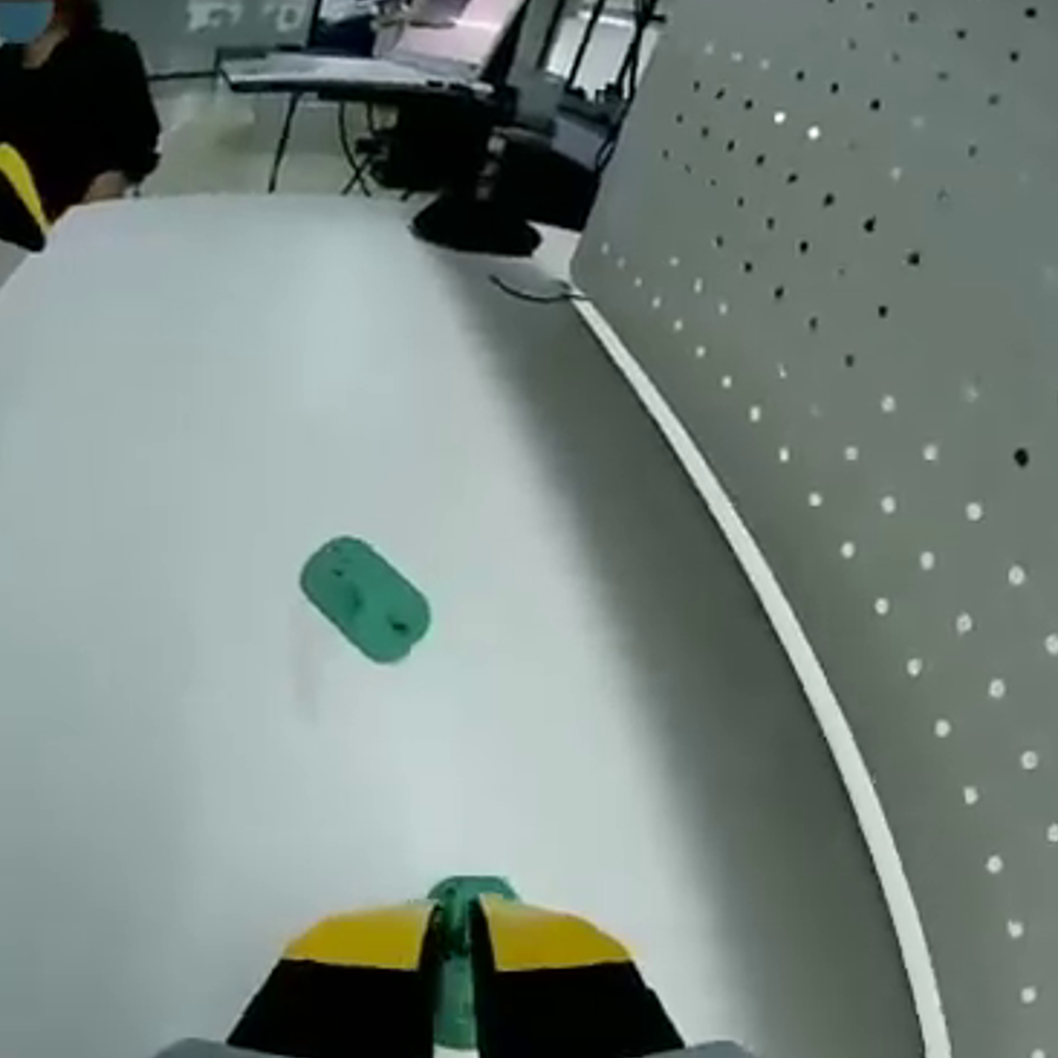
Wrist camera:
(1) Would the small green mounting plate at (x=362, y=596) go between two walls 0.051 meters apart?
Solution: yes
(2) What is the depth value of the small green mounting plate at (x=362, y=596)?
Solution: roughly 18.4 centimeters
